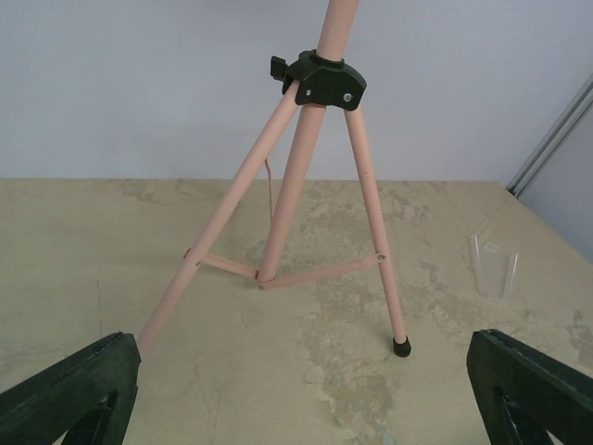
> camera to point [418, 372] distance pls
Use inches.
About 16.4 in
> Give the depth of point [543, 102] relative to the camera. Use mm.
About 725 mm
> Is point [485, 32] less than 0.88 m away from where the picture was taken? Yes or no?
Yes
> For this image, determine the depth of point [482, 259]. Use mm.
About 611 mm
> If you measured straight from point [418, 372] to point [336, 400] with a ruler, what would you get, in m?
About 0.111 m
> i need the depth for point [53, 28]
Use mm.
About 395 mm
